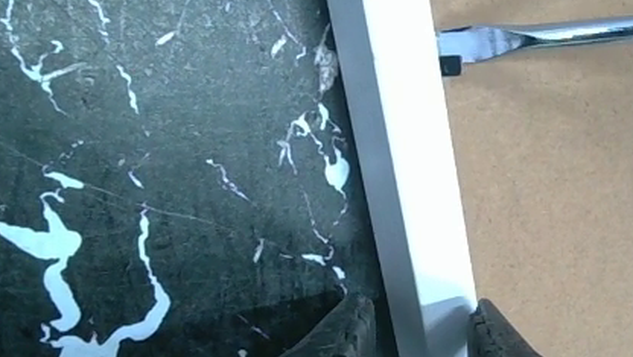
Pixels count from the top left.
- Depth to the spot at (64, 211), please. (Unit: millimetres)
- about 122mm
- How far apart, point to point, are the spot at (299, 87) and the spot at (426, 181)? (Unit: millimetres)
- about 33mm
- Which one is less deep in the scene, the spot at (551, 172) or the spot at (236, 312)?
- the spot at (236, 312)
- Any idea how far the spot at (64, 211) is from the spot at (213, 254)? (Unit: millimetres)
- about 28mm
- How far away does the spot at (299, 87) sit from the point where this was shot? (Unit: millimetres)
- about 138mm
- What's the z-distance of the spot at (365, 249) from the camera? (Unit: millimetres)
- about 149mm
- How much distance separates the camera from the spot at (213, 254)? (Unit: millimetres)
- about 134mm
